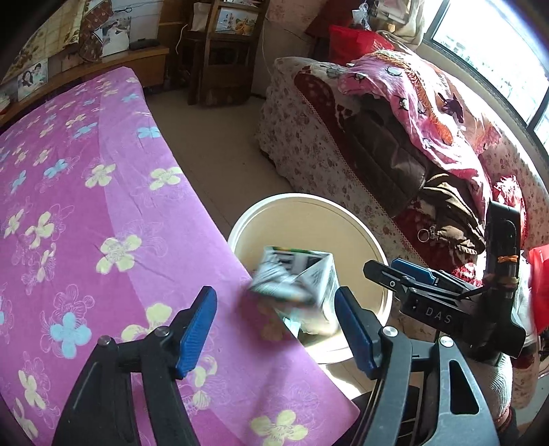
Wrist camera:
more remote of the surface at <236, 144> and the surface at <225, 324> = surface at <236, 144>
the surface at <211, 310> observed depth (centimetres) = 11.0
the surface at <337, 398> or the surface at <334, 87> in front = surface at <337, 398>
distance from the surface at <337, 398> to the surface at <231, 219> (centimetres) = 66.2
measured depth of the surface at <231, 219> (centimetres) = 72.7
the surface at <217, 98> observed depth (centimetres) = 109.0
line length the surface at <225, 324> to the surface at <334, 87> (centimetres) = 64.5
